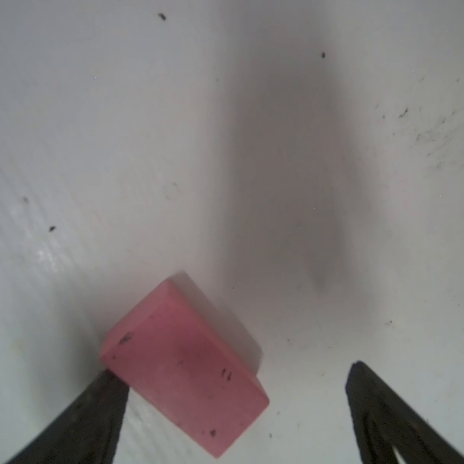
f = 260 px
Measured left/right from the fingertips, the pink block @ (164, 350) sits 0.023 metres left.
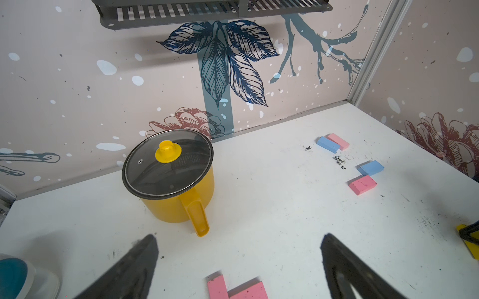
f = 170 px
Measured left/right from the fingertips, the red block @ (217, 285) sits 0.036 metres left.
